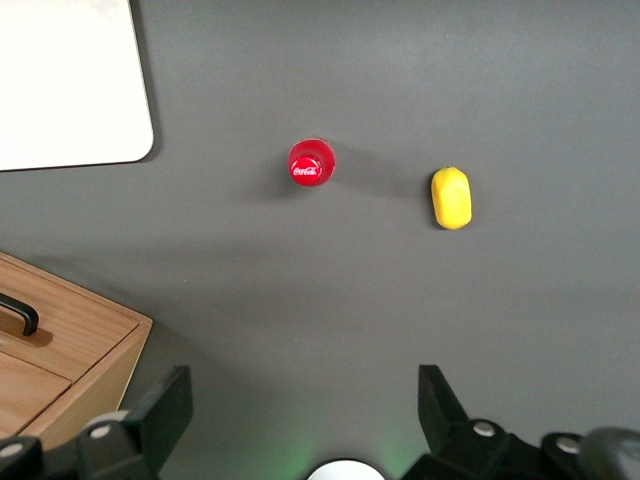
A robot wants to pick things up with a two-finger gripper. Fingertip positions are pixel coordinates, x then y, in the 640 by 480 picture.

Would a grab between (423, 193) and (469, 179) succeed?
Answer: Yes

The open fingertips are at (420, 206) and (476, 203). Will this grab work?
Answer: Yes

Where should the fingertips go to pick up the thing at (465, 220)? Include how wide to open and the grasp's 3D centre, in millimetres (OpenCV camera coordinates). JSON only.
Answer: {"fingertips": [[430, 224], [465, 168]], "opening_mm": 85, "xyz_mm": [162, -57, 510]}

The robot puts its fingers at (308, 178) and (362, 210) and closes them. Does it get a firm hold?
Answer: No

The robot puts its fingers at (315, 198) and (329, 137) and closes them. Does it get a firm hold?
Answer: Yes

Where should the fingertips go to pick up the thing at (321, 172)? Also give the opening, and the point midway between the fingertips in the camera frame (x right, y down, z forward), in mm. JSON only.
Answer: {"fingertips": [[285, 145], [339, 180]], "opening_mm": 69, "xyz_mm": [-13, -83, 416]}

